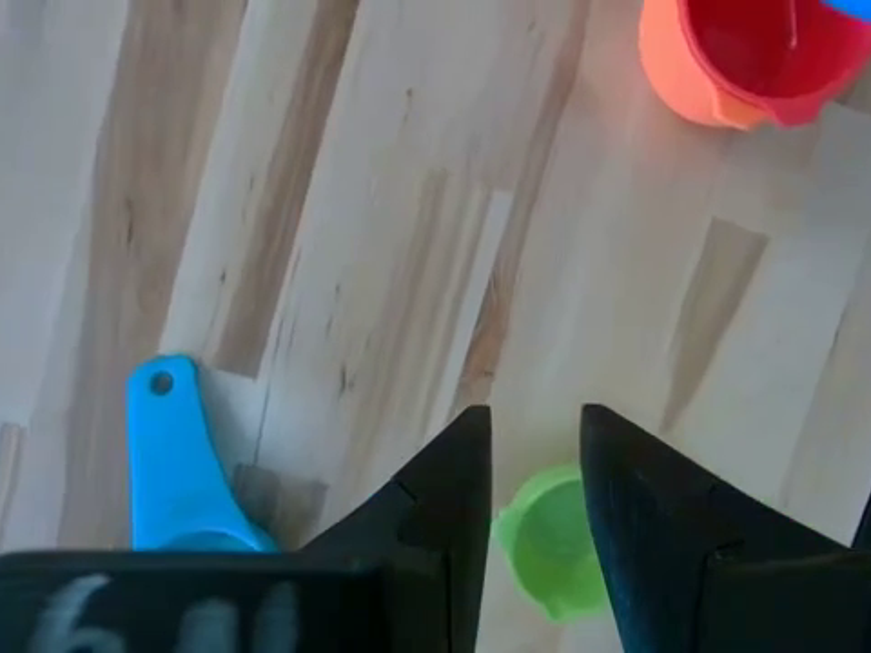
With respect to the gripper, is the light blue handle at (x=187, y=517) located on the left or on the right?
Left, no doubt.
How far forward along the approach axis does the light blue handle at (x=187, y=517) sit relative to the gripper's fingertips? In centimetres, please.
It's 10.4 centimetres.
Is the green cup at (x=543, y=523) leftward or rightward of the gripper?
Right.
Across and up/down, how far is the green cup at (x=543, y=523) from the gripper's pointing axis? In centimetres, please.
Aligning the claw with the green cup at (x=543, y=523) in gripper coordinates takes 1.5 centimetres to the right and 12.1 centimetres down.
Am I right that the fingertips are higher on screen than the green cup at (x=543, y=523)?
Yes.
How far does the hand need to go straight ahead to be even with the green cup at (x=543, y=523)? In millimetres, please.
129 millimetres from the fingertips.
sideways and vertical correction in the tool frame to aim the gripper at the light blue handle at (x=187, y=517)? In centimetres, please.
It's 13.5 centimetres to the left and 10.0 centimetres down.
